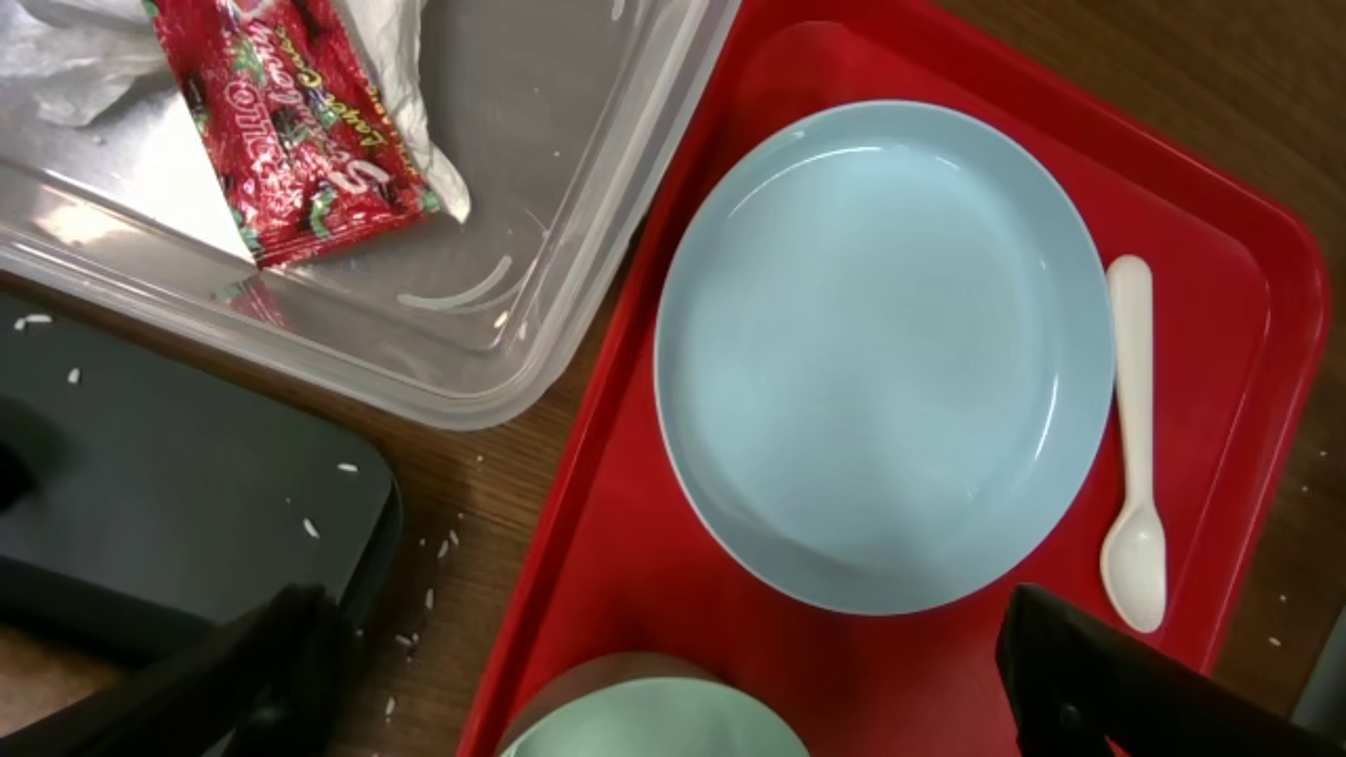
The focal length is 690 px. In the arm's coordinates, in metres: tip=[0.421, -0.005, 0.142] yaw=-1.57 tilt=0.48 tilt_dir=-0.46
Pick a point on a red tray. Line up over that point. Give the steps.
Red tray: pixel (880, 684)
Spot straight below the gripper: (577, 467)
Error right in the image ≈ 0.124 m
Error up in the image ≈ -0.095 m
Image right, in the arm's axes = (cos(yaw), sin(yaw)) = (cos(-1.57), sin(-1.57)) = (0.001, -1.000)
Image up, in the arm's axes = (-sin(yaw), cos(yaw)) = (1.000, 0.001)
Move = error right × image right + error up × image up = 0.124 × (0.001, -1.000) + (-0.095) × (1.000, 0.001) = (-0.095, -0.124) m
Goal = tip + move = (0.421, -0.005) + (-0.095, -0.124) = (0.326, -0.129) m
Length of the move = √((-0.095)² + (-0.124)²) = 0.156 m
Lined up before the move (within 0.02 m)? 0.156 ≥ 0.02, so no
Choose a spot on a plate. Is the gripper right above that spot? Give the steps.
Plate: pixel (886, 333)
Spot straight below the gripper: (577, 467)
Error right in the image ≈ 0.119 m
Error up in the image ≈ 0.048 m
Image right, in the arm's axes = (cos(yaw), sin(yaw)) = (cos(-1.57), sin(-1.57)) = (0.001, -1.000)
Image up, in the arm's axes = (-sin(yaw), cos(yaw)) = (1.000, 0.001)
Move = error right × image right + error up × image up = 0.119 × (0.001, -1.000) + 0.048 × (1.000, 0.001) = (0.048, -0.119) m
Goal = tip + move = (0.421, -0.005) + (0.048, -0.119) = (0.469, -0.124) m
Length of the move = √(0.048² + (-0.119)²) = 0.128 m
Lined up (within 0.02 m)? 0.128 ≥ 0.02, so no
